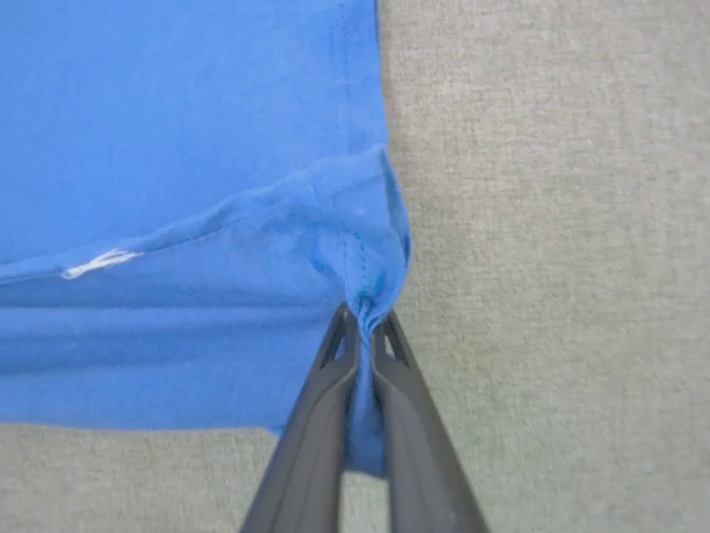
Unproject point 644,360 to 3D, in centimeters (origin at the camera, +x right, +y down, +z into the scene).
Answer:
(10.9, 3.6, 13.2)

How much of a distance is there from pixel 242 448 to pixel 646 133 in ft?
0.671

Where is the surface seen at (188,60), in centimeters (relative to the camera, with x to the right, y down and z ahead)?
(-6.7, -8.3, 14.7)

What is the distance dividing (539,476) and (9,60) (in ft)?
0.889

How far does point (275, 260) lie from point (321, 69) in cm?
7.8

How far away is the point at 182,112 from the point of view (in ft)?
0.479

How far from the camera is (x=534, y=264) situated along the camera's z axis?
0.136 meters

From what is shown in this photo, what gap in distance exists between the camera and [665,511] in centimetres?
13.1

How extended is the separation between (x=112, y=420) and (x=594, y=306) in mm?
189

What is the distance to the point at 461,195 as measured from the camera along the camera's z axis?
0.140m

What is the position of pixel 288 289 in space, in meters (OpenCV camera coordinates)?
(-0.024, 0.008, 0.134)

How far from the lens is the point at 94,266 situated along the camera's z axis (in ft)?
0.466

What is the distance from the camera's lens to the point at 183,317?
13.7cm

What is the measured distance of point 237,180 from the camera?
14.4cm

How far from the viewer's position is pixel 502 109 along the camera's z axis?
5.67 inches

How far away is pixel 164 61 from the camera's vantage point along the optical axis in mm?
147

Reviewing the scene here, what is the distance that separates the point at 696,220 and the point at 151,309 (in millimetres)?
214

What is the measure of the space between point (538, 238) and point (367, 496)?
118 mm
